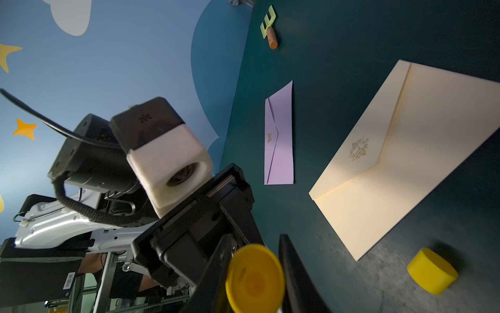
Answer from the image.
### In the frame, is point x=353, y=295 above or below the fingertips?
Below

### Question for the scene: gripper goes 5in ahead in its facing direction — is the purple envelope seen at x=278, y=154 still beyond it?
Yes

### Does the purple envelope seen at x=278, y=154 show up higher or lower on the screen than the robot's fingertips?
Higher

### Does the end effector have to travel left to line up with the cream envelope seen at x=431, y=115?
No

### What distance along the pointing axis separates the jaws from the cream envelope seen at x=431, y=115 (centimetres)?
11.9cm

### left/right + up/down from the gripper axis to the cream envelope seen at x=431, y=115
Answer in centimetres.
Right 18.7cm, up 3.1cm

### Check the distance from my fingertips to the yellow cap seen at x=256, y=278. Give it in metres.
0.019m

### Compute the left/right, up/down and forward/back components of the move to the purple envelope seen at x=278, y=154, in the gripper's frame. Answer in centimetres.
Right 6.0cm, down 11.1cm, forward 29.6cm

